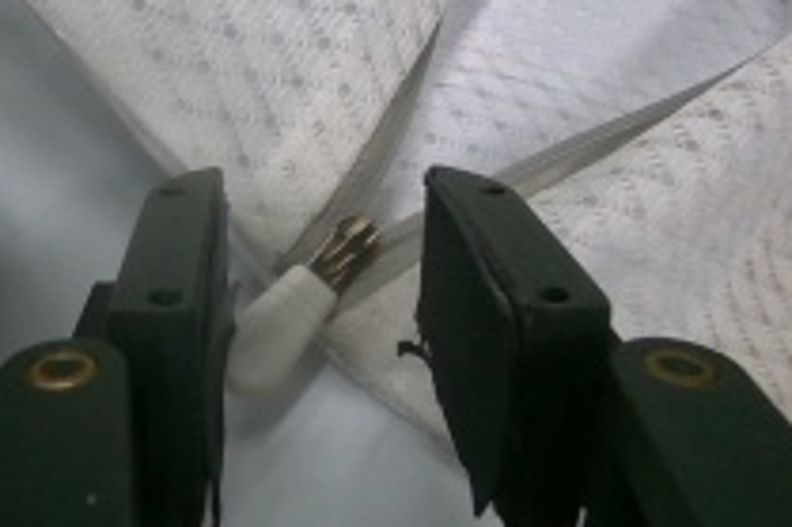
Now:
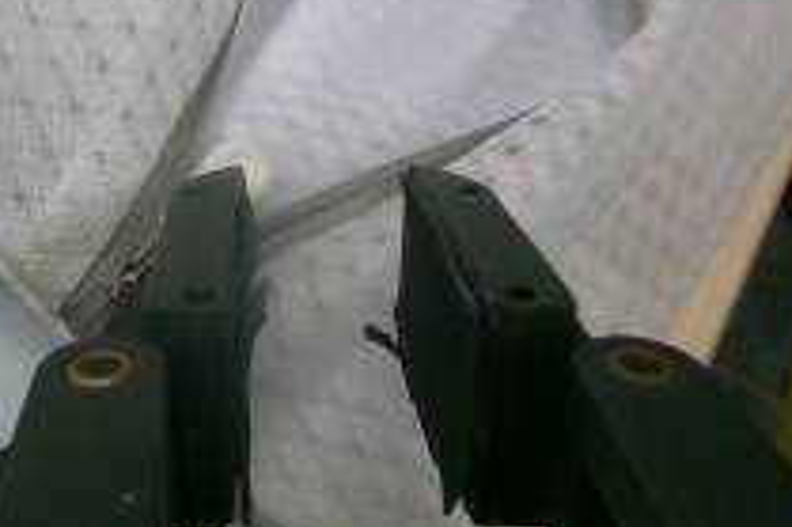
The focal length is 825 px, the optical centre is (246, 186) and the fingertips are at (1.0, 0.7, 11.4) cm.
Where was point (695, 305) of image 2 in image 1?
out of view
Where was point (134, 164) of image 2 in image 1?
[350, 135]
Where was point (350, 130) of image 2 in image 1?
[539, 101]
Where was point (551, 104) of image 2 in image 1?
[741, 70]
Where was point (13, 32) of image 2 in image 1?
[239, 5]
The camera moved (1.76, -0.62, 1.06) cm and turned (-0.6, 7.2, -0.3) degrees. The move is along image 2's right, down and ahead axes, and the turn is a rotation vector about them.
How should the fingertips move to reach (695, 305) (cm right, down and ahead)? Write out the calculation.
In image 1: out of view, so can't triangulate
Depth ≈ 16.2 cm
Right of the camera = (x − centre x) × depth ÷ focal length = (695 − 246) × 16.2 ÷ 825 = 8.8 cm
Down from the camera = (y − centre y) × depth ÷ focal length = (305 − 186) × 16.2 ÷ 825 = 2.3 cm
From the fingertips = (right, down, depth) − fingertips = (8.8, 2.3, 16.2) − (1.0, 0.7, 11.4) = (7.8, 1.6, 4.8) cm
Between the fingers? no
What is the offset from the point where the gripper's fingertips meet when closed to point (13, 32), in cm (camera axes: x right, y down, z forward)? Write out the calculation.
In image 1: (239, 5)
Lens distortion: small
With the camera's turn undone = (239, 5) rotated by (0.6, -7.2, 0.3) degrees = (136, -6)
Disparity in x = 136 − 13 = 123 px
Pixels from centre = 136 − 246 = -110 px
Depth = (focal length × move right − pixels from centre × move ahead) ÷ disparity = (825 × 1.76 − (-110) × 1.06) ÷ 123 = (1452 − (-116.6)) ÷ 123 = 1568.6 ÷ 123 = 12.8 cm
Right of the camera = (x − centre x) × depth ÷ focal length = (13 − 246) × 12.8 ÷ 825 = -3.6 cm
Down from the camera = (y − centre y) × depth ÷ focal length = (32 − 186) × 12.8 ÷ 825 = -2.4 cm
From the fingertips = (right, down, depth) − fingertips = (-3.6, -2.4, 12.8) − (1.0, 0.7, 11.4) = (-4.6, -3.1, 1.4) cm
Between the fingers? no
